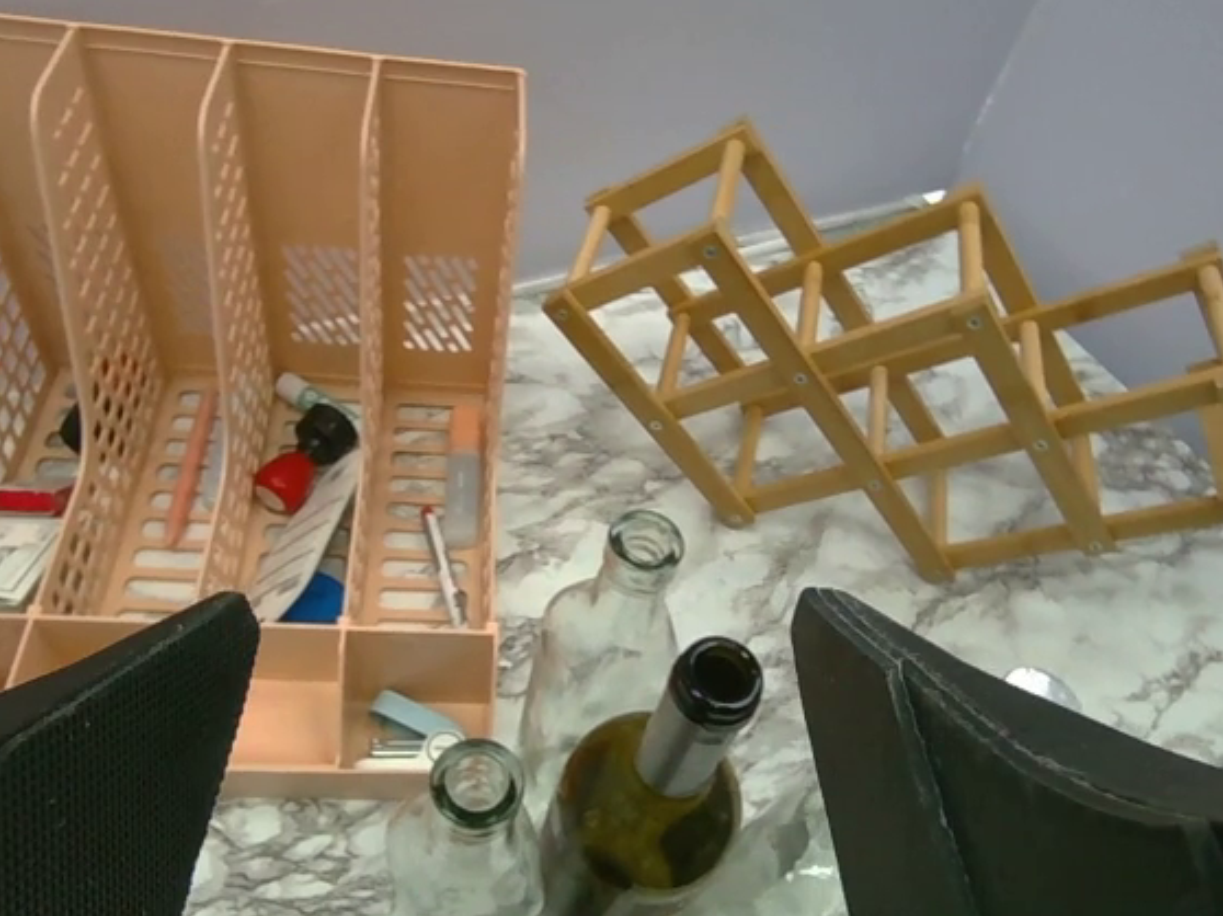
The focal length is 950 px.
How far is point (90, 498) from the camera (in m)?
0.565
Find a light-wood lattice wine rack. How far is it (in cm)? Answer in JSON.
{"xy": [993, 327], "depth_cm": 52.0}
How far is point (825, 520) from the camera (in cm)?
71.9
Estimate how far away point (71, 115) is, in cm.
51.0
